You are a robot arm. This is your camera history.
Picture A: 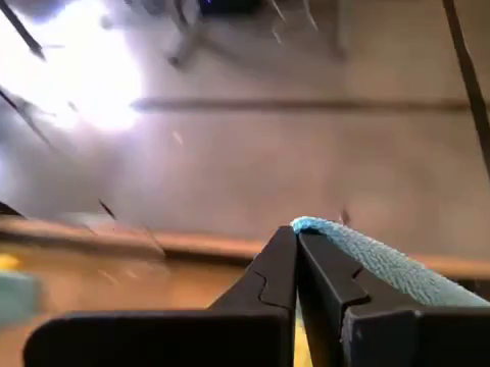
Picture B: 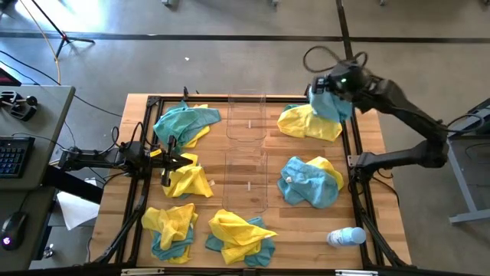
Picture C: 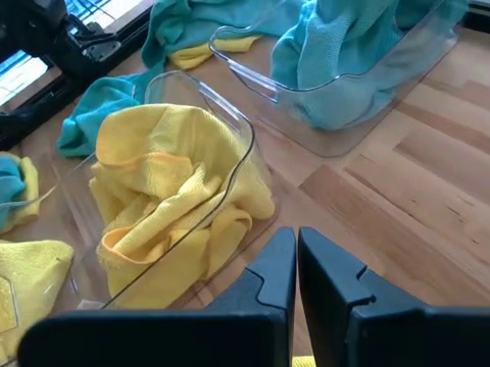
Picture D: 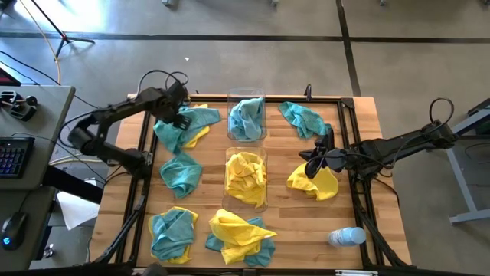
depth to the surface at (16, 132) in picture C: 0.61 meters
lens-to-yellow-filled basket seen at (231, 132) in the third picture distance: 0.31 meters
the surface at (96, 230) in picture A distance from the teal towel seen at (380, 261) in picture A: 0.55 meters
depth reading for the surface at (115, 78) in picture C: 0.56 meters
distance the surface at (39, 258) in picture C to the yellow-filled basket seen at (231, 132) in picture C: 0.26 meters
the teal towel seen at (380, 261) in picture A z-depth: 0.09 meters
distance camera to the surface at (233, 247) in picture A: 0.49 meters
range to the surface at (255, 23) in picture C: 0.50 meters
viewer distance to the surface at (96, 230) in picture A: 0.56 meters
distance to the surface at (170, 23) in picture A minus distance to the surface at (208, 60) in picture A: 0.43 meters
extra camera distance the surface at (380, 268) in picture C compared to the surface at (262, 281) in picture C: 0.20 meters
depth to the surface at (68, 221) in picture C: 0.44 meters
